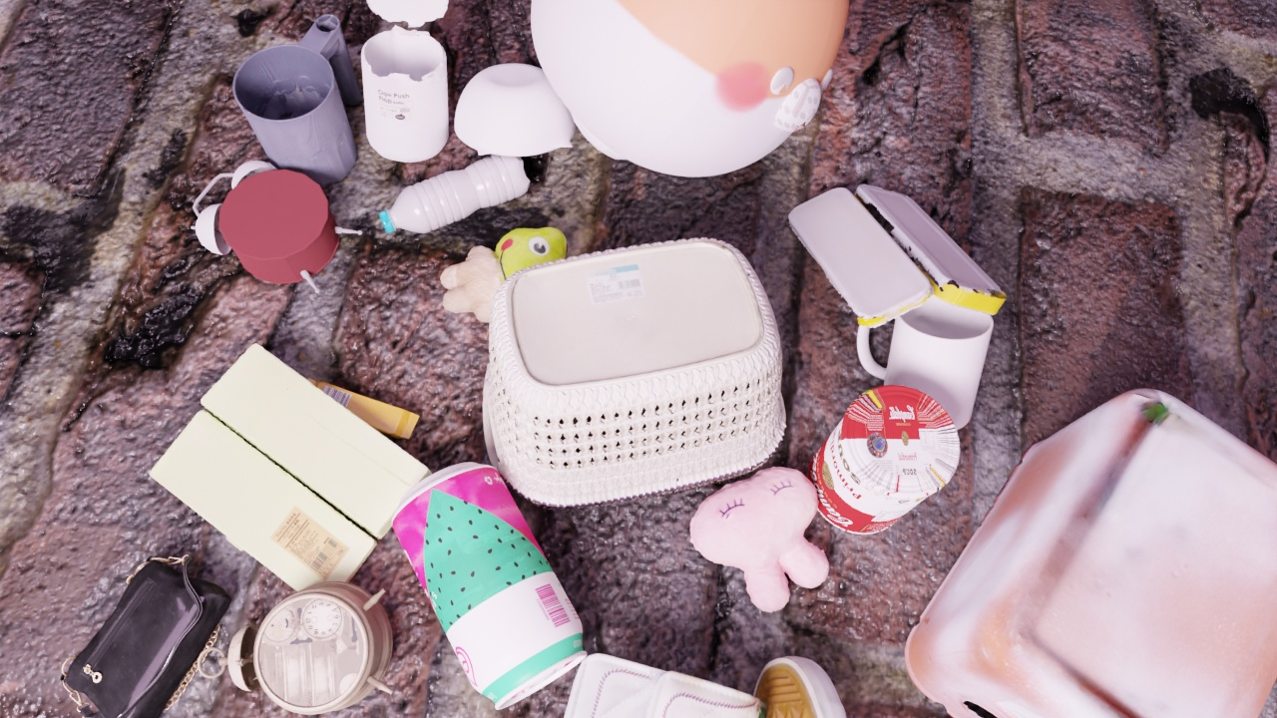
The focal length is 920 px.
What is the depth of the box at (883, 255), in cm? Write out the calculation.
Edge pixels: (789, 215), (1004, 300)
Physical size ≈ 19.8 cm
Size in the image = √((1004 − 789)² + (300 − 215)²) = 231 px
Depth = focal length × physical size ÷ size in the image = 920 × 19.8 ÷ 231 = 78.9 cm
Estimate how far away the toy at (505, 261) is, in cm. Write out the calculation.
Edge pixels: (449, 311), (549, 227)
Physical size ≈ 11.5 cm
Size in the image = √((549 − 449)² + (311 − 227)²) = 131 px
Depth = focal length × physical size ÷ size in the image = 920 × 11.5 ÷ 131 = 80.8 cm
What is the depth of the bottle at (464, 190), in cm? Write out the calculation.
Edge pixels: (381, 224), (523, 167)
Physical size ≈ 13.9 cm
Size in the image = √((523 − 381)² + (224 − 167)²) = 153 px
Depth = focal length × physical size ÷ size in the image = 920 × 13.9 ÷ 153 = 83.6 cm
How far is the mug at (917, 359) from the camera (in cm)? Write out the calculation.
Edge pixels: (856, 331), (981, 374)
Physical size ≈ 11.0 cm
Size in the image = √((981 − 856)² + (374 − 331)²) = 132 px
Depth = focal length × physical size ÷ size in the image = 920 × 11.0 ÷ 132 = 76.7 cm
